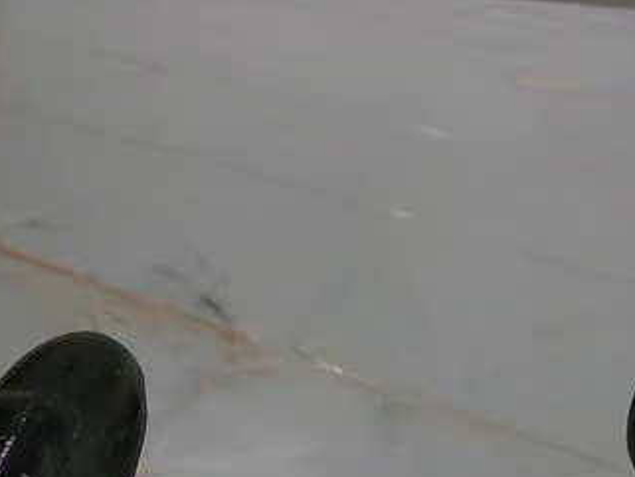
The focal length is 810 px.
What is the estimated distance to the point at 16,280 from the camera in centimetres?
23.9

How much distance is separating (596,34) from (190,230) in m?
0.617

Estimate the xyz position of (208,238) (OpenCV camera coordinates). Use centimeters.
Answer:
(-3.7, 0.0, 27.7)

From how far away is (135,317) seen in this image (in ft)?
0.742

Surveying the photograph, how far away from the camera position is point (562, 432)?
0.197 meters

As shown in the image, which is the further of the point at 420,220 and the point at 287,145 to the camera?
the point at 287,145

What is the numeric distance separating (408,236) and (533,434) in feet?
0.374

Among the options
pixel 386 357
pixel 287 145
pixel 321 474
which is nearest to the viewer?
pixel 321 474

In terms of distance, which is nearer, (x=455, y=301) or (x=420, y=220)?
(x=455, y=301)

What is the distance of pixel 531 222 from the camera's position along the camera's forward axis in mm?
320

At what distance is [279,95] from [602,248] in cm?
20.8

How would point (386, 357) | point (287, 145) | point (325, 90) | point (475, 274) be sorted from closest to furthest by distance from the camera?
point (386, 357) → point (475, 274) → point (287, 145) → point (325, 90)

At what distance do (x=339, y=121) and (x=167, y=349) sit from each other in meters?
0.227

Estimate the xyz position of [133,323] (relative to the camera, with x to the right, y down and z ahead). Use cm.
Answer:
(-5.1, 2.4, 22.3)

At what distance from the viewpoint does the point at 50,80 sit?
1.414ft

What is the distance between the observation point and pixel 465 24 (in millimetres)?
739

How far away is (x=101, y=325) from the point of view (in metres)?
0.220

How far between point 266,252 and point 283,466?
10.7 cm

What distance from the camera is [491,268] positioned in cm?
27.9

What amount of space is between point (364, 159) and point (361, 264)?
0.105 m

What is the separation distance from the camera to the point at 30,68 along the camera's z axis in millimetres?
446

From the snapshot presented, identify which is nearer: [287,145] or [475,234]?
[475,234]

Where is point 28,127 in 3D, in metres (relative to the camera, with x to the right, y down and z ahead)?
(-0.128, -0.049, 0.361)
